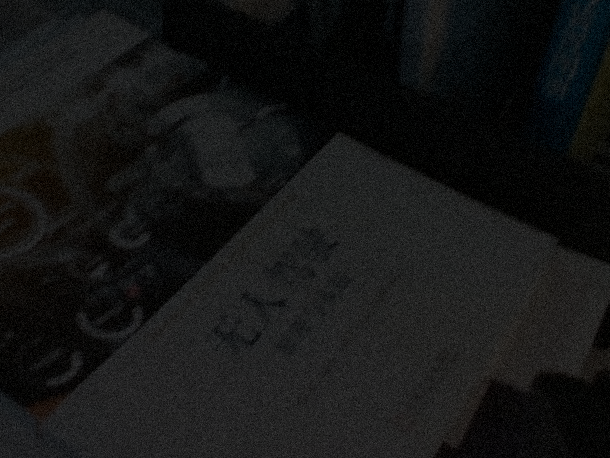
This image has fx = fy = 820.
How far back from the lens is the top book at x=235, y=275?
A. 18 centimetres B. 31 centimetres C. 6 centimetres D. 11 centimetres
B.
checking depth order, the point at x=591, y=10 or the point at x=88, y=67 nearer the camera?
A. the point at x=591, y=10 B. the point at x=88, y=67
A.
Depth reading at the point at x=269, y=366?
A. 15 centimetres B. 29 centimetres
B.
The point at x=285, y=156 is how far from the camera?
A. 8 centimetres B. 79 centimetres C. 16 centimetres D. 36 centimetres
D.
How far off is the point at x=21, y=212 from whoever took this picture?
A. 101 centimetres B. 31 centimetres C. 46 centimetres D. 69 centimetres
B.
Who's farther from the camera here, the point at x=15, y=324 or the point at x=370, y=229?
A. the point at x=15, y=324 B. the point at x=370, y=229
B.
